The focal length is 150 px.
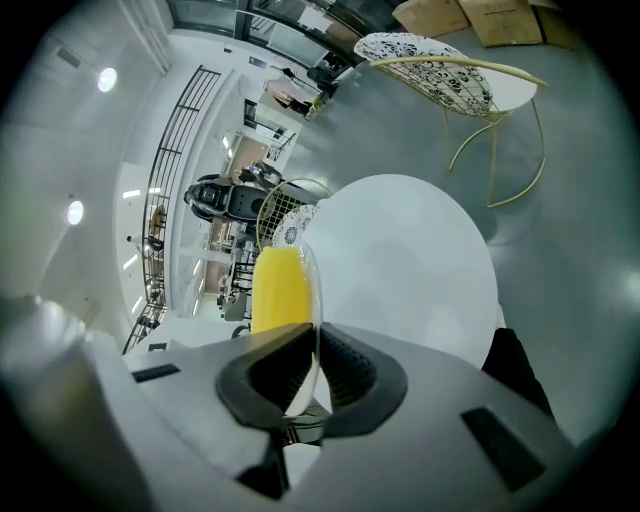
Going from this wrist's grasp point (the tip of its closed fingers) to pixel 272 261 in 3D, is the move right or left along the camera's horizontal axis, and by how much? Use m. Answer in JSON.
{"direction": "left", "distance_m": 0.033}

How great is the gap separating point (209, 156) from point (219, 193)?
396.8cm

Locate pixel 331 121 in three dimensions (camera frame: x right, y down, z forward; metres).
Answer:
(0.214, -2.277, 2.143)

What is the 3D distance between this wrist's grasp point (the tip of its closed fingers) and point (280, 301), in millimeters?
30

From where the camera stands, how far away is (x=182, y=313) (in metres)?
3.817

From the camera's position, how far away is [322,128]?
7.776 ft

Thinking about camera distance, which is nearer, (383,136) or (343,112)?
(383,136)

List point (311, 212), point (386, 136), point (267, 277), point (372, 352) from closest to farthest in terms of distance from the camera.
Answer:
1. point (372, 352)
2. point (267, 277)
3. point (311, 212)
4. point (386, 136)

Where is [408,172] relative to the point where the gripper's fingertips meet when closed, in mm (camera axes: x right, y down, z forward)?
(624, -607, 782)

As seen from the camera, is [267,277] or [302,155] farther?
[302,155]

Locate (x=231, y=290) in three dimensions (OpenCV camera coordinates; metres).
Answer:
(-1.586, 0.688, 2.481)

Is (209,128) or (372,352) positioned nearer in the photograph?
(372,352)

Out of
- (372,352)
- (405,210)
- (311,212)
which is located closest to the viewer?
(372,352)

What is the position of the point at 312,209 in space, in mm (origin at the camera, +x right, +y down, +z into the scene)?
(-37, -237, 816)

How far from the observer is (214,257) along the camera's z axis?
12.943 feet

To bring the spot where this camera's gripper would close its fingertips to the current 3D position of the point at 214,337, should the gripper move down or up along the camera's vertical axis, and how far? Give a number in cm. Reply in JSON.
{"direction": "down", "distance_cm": 165.0}

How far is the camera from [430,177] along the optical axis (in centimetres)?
74.6

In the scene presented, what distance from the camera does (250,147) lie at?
518.1 cm

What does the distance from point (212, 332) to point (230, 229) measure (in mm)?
2787

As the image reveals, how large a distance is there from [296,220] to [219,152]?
541.4 cm

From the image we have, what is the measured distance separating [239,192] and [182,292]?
493.5cm

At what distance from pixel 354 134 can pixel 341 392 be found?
2.162m

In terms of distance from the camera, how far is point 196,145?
271.7 cm

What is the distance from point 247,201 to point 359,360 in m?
1.515

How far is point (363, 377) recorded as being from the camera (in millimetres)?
61

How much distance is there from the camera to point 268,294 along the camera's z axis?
0.397 feet

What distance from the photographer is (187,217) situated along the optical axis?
10.906 ft
